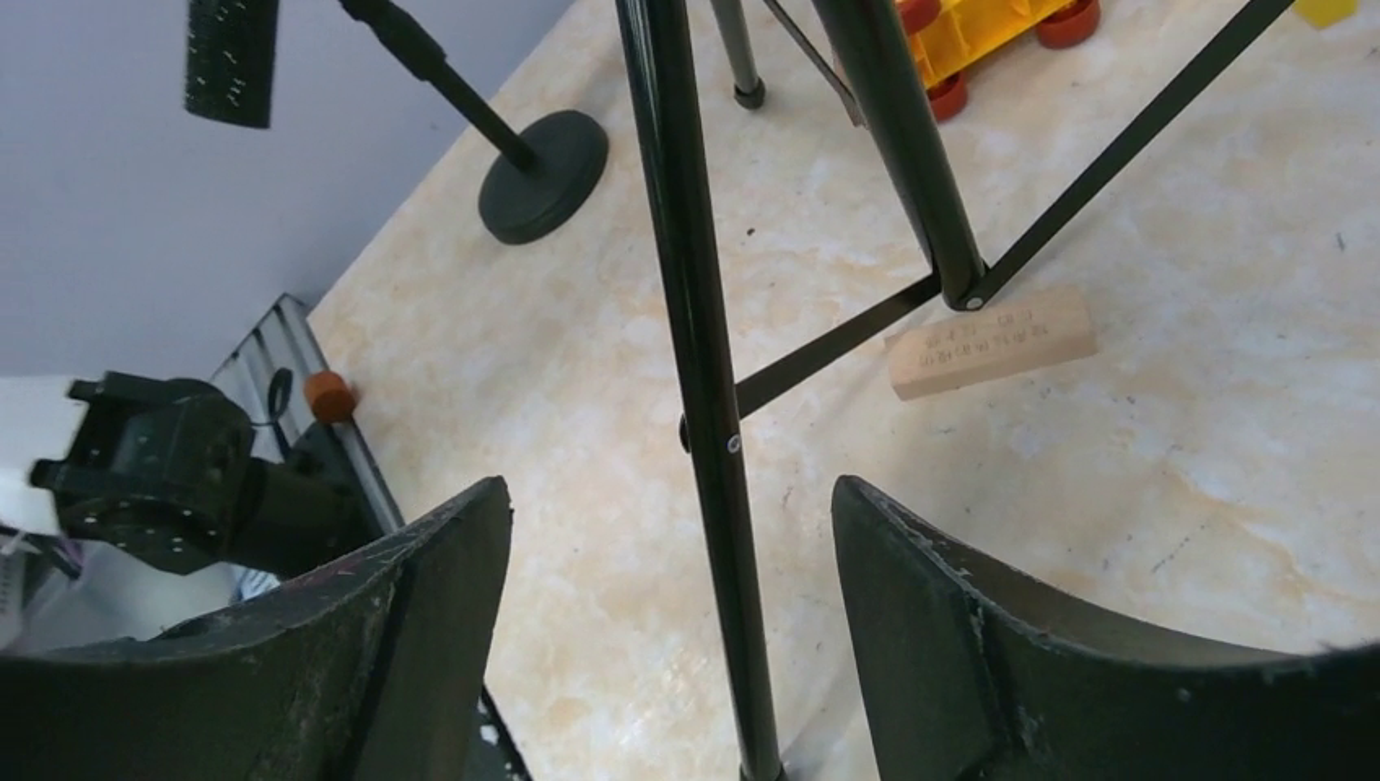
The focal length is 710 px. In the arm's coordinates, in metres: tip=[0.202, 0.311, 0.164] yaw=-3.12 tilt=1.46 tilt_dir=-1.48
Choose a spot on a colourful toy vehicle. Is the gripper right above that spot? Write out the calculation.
Colourful toy vehicle: at (956, 44)
Spot straight below the gripper: (881, 643)
Offset right in the image ≈ 0.087 m
Offset up in the image ≈ 0.251 m
Image right, in the arm's axes = (cos(yaw), sin(yaw)) = (cos(-3.12), sin(-3.12)) = (-1.000, -0.022)
Image up, in the arm's axes = (-sin(yaw), cos(yaw)) = (0.022, -1.000)
Move = offset right × image right + offset up × image up = 0.087 × (-1.000, -0.022) + 0.251 × (0.022, -1.000) = (-0.081, -0.253) m
Target = tip + move = (0.202, 0.311) + (-0.081, -0.253) = (0.121, 0.058) m
Distance to move = √((-0.081)² + (-0.253)²) = 0.266 m
Lined up (within 0.02 m)? 0.266 ≥ 0.02, so no
